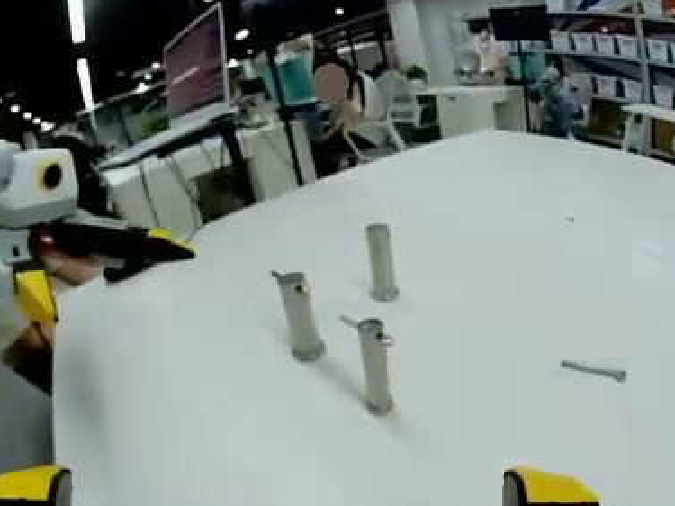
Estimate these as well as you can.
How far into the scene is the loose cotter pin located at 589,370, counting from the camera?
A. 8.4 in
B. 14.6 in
A

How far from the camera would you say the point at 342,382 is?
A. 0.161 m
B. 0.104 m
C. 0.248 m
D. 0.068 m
C

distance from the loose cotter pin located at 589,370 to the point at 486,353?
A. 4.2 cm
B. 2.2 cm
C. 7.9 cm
C

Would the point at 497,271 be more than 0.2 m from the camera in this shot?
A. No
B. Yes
B

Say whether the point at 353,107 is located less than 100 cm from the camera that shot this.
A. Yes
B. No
B

